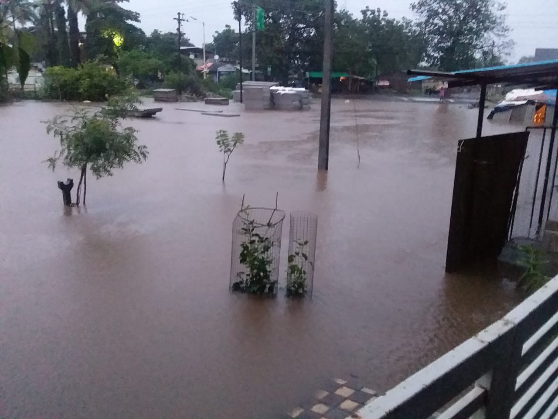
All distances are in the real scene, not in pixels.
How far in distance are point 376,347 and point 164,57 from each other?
49.7 metres

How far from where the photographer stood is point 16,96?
32.6 m

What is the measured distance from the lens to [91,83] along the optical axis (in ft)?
111

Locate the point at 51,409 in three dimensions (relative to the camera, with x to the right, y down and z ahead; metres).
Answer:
(-1.51, 1.33, 3.67)

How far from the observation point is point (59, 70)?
112ft

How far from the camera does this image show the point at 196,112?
27594 millimetres

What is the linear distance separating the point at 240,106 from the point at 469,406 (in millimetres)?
32286

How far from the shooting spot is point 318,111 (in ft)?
101

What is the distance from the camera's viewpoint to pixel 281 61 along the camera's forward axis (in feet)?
166

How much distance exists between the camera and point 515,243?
22.5 ft

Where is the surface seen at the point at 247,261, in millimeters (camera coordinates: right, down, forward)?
(-307, 509, 5426)

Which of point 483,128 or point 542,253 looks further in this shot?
point 483,128

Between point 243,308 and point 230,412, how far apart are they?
5.51 feet

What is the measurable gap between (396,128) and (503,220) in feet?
55.7

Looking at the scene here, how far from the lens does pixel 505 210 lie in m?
6.83

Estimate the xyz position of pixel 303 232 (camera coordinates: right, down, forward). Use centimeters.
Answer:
(30, 28, 667)

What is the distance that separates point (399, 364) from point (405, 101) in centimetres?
4246

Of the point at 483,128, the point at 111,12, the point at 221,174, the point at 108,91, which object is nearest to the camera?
the point at 221,174

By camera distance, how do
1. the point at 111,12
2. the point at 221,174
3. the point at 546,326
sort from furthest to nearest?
1. the point at 111,12
2. the point at 221,174
3. the point at 546,326

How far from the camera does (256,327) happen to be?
4930mm

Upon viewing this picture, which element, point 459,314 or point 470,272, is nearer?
point 459,314

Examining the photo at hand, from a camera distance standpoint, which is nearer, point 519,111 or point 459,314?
point 459,314

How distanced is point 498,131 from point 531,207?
45.8ft
